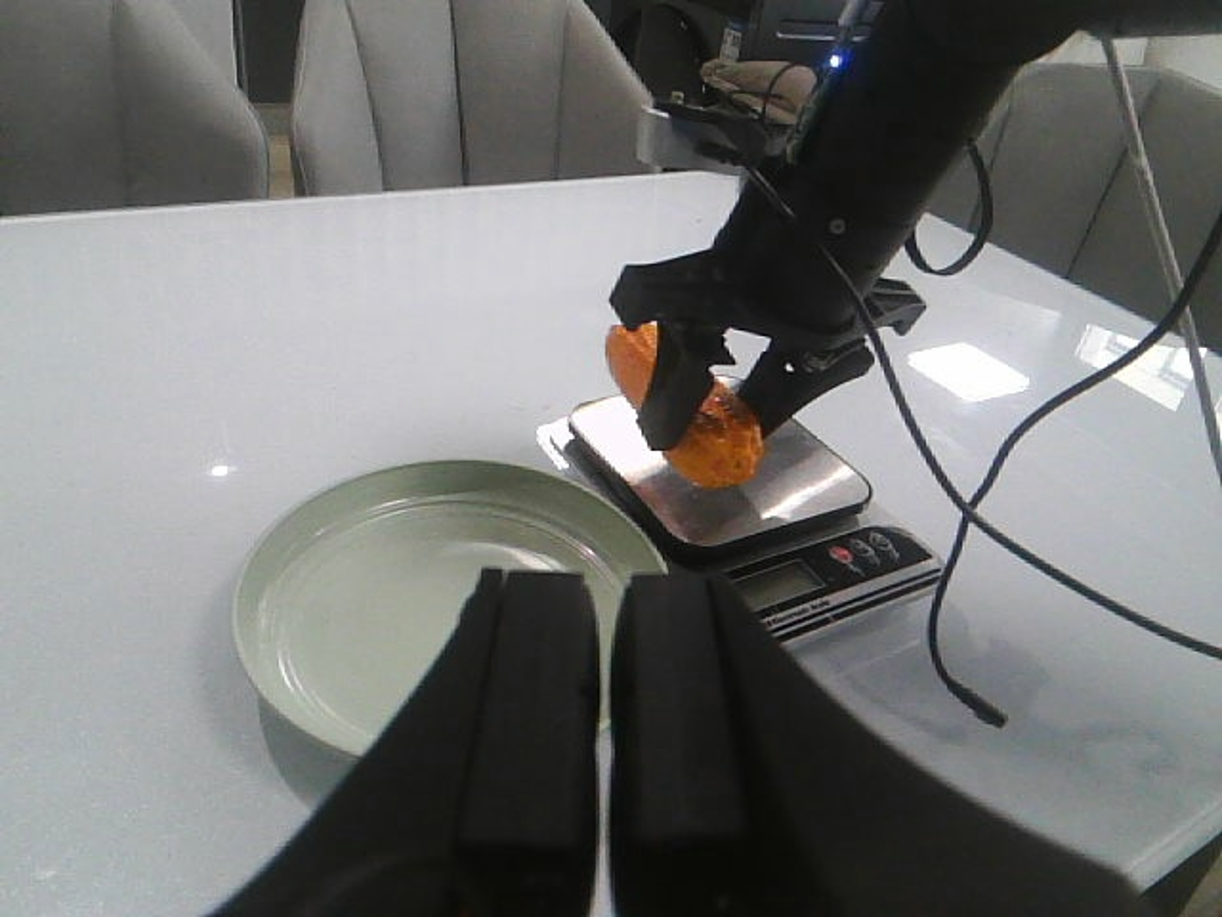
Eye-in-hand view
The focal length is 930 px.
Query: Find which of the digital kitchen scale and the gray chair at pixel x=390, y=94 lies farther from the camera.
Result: The gray chair
